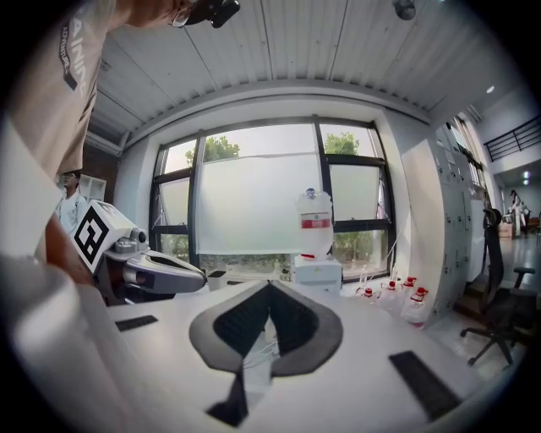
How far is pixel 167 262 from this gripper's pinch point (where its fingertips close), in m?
0.175

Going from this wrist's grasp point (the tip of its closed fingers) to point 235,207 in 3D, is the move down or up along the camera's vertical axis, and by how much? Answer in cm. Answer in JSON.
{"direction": "up", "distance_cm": 17.1}

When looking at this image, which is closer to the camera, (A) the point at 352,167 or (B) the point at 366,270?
(B) the point at 366,270

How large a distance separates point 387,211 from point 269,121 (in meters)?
2.004

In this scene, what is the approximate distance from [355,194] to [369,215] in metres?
0.325

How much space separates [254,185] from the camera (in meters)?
1.531

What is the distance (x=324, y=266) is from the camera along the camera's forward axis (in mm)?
732

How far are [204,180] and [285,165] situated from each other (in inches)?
44.23

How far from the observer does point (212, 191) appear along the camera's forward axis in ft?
5.228

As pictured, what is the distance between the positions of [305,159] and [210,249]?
1.678 meters

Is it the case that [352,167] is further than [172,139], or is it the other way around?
[172,139]

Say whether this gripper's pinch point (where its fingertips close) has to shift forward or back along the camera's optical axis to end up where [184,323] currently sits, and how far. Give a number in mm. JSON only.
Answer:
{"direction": "back", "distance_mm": 65}

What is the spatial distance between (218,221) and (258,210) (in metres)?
0.539

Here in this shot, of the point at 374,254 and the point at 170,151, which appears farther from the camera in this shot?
the point at 170,151

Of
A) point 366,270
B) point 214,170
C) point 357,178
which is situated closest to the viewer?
point 366,270

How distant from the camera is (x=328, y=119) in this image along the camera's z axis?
1464mm

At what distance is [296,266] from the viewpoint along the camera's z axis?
763mm

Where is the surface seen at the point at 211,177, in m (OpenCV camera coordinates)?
(-0.823, -0.548, 1.610)

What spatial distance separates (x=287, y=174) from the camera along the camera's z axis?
1494mm

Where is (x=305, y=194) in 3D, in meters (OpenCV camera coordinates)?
(0.228, -0.150, 0.838)

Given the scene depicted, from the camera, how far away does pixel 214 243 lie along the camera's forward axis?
155.0 cm

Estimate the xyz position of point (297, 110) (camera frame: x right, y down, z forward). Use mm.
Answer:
(345, -1413, 1380)

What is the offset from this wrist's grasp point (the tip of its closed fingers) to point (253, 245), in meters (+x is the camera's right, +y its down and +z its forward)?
(-0.217, 0.290, 1.392)

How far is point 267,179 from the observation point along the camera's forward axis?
4.977 ft

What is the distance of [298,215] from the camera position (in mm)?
876

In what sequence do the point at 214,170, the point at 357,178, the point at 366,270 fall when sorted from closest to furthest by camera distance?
the point at 366,270 → the point at 357,178 → the point at 214,170

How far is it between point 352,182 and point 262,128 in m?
1.412
